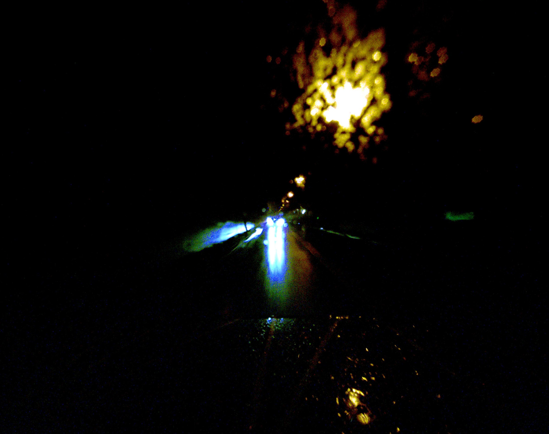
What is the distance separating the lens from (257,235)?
18.6m

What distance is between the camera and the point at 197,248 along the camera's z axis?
8279 mm

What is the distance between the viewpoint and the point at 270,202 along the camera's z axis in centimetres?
4292

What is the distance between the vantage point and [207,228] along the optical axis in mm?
9727

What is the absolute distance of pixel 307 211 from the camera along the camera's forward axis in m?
43.8

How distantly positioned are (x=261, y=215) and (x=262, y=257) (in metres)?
37.5

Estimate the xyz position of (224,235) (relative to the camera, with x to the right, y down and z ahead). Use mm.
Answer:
(-3356, 1068, 12769)

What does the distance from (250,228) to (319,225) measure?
1229cm

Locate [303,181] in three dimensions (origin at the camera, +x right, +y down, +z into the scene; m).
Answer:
(2.43, -3.28, 16.81)

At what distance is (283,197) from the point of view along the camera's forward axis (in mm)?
33188

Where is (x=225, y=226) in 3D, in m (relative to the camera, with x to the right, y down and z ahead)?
(-3.44, 0.53, 13.29)

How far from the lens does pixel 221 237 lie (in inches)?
466

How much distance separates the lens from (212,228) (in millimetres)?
10720

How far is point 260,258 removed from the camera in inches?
319
